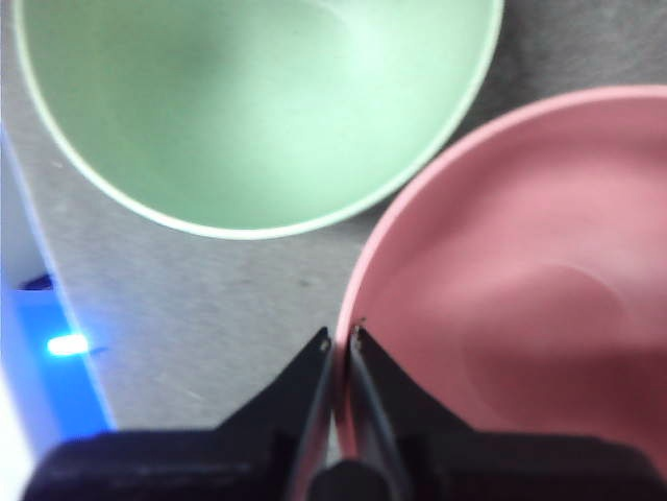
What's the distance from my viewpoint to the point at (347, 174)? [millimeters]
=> 182 mm.
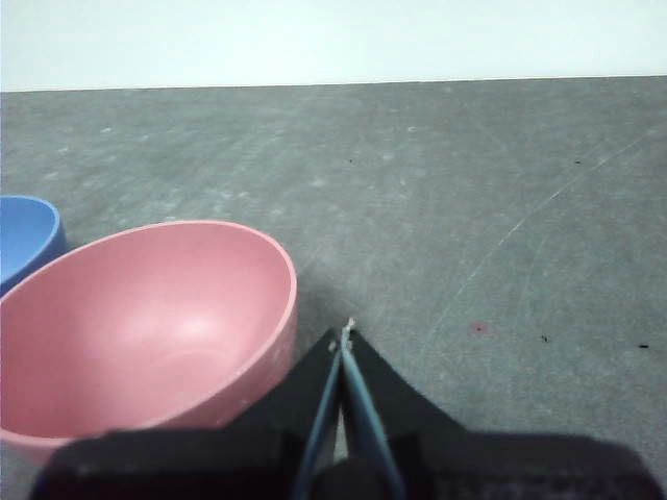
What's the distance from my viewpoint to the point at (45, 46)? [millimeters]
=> 831 mm.
